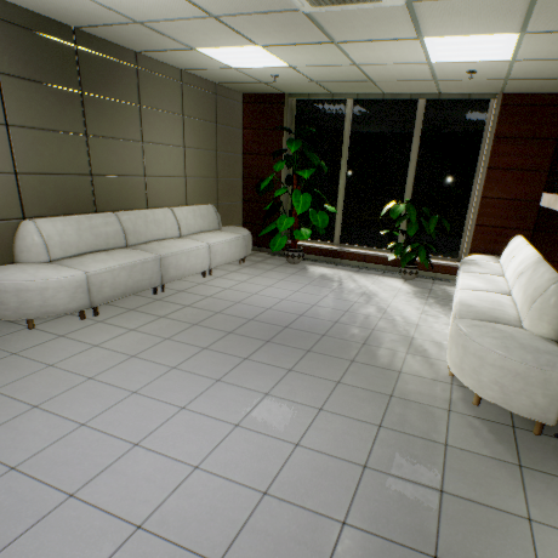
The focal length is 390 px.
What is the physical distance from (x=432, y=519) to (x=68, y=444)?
2410 millimetres

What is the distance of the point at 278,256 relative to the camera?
29.0ft

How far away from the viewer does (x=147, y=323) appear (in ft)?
15.8

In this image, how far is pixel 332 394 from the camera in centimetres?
335

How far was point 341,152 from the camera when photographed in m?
8.24

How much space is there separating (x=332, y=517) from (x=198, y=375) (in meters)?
1.92

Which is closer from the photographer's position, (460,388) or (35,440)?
(35,440)

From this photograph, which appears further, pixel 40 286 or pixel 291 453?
pixel 40 286

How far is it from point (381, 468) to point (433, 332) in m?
2.78

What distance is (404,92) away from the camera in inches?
287

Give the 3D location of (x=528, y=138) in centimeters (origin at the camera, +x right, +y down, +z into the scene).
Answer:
(427, -236, 663)

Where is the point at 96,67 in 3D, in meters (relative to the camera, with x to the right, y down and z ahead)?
(-2.36, -2.72, 5.56)

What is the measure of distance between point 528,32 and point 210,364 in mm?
4596

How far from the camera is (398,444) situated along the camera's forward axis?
2.71 metres

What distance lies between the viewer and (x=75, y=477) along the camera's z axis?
236 cm

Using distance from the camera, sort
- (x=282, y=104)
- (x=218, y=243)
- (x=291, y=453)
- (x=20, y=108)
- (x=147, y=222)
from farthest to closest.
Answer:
1. (x=282, y=104)
2. (x=218, y=243)
3. (x=147, y=222)
4. (x=20, y=108)
5. (x=291, y=453)

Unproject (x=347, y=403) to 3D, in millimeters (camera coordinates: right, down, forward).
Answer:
(597, 1084, 3223)

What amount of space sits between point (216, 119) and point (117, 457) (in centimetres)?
694

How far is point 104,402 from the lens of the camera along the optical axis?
3.15 m

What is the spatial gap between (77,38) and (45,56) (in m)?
0.55

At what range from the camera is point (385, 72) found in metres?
5.99

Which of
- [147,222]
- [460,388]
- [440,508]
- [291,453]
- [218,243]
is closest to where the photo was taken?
[440,508]

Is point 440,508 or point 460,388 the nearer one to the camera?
point 440,508
